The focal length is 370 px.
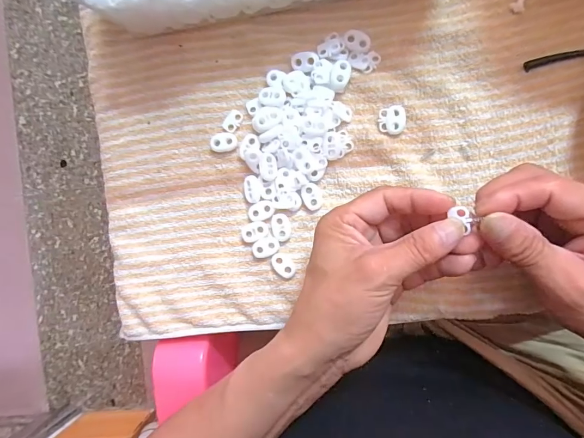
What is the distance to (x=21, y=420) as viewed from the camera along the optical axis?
0.858m

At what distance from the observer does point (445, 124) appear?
29.3 cm

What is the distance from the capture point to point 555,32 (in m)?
0.285

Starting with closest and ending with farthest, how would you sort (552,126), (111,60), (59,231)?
(552,126) < (111,60) < (59,231)

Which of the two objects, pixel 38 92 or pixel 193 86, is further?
pixel 38 92

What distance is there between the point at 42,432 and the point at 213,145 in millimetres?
826

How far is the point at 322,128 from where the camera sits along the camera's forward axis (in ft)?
0.943

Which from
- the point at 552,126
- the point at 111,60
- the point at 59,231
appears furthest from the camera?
the point at 59,231

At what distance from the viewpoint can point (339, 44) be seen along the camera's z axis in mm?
294

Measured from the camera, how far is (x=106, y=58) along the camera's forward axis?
1.028 feet

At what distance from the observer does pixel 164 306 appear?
12.49 inches

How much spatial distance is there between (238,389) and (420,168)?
0.211 metres

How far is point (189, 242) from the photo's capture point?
314 millimetres

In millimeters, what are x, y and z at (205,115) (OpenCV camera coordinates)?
(-73, -87, 313)

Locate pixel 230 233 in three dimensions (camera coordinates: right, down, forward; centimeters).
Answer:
(-5.2, 1.3, 31.2)

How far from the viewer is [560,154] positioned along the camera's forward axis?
283mm

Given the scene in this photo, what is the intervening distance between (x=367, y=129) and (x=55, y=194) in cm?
84.4

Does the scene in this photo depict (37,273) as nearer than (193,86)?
No

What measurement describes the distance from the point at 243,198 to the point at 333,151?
83 millimetres

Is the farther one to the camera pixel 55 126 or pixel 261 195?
pixel 55 126

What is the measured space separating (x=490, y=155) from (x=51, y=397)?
102.5 centimetres

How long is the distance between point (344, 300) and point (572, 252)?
0.438 feet

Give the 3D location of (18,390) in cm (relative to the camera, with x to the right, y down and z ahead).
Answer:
(-89.0, 56.0, 121.0)
